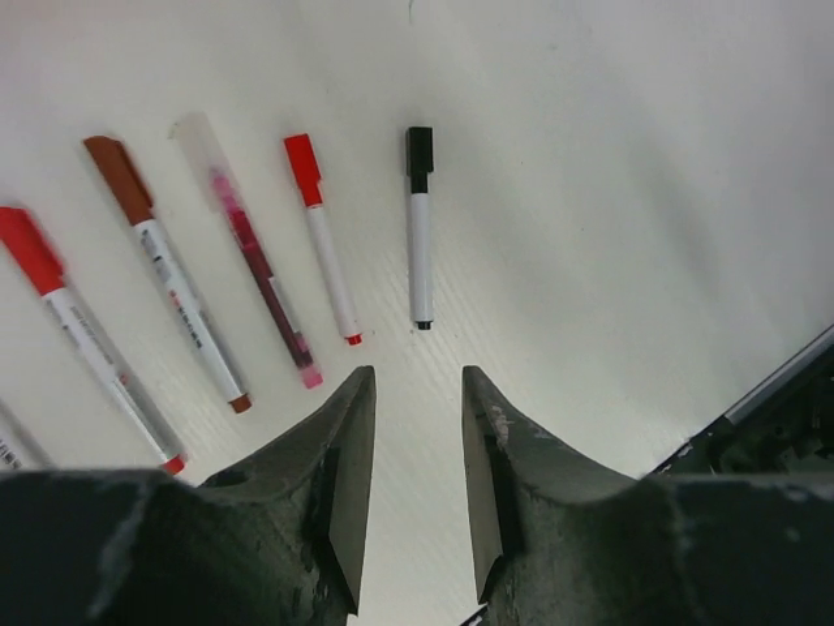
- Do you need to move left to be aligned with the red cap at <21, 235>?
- yes
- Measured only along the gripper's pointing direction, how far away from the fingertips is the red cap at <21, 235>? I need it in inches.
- about 3.3 inches
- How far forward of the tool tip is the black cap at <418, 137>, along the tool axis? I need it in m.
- about 0.151 metres
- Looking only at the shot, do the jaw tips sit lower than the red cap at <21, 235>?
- yes
